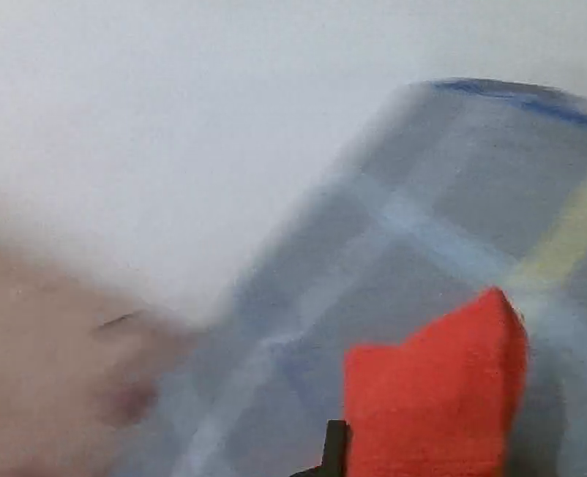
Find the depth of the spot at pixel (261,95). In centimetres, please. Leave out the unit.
33.2
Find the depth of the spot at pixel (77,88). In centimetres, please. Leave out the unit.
28.9
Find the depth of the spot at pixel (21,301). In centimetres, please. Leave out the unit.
32.6
